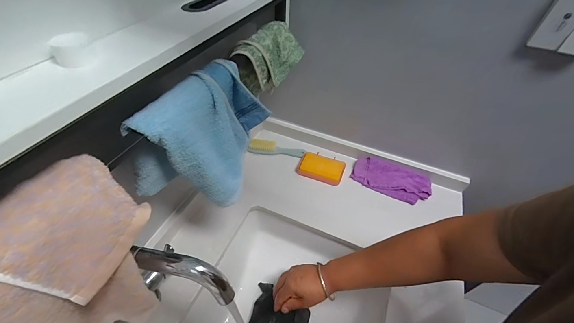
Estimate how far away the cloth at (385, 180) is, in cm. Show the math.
Endpoints: (353, 165), (430, 195)
Physical size ≈ 21.1 cm
Size in pixels = √((430 − 353)² + (195 − 165)²) = 83 px
Focal length ≈ 270 px
Depth = focal length × physical size ÷ size in pixels = 270 × 21.1 ÷ 83 = 68.6 cm
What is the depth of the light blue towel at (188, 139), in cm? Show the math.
Endpoints: (123, 121), (264, 121)
Physical size ≈ 21.0 cm
Size in pixels = 264 − 123 = 141 px
Depth = focal length × physical size ÷ size in pixels = 270 × 21.0 ÷ 141 = 40.2 cm
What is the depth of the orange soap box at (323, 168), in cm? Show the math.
Endpoints: (299, 161), (342, 175)
Physical size ≈ 11.9 cm
Size in pixels = √((342 − 299)² + (175 − 161)²) = 45 px
Depth = focal length × physical size ÷ size in pixels = 270 × 11.9 ÷ 45 = 71.4 cm
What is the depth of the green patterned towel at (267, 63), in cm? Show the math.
Endpoints: (240, 79), (297, 41)
Physical size ≈ 13.1 cm
Size in pixels = √((297 − 240)² + (79 − 41)²) = 69 px
Depth = focal length × physical size ÷ size in pixels = 270 × 13.1 ÷ 69 = 51.3 cm
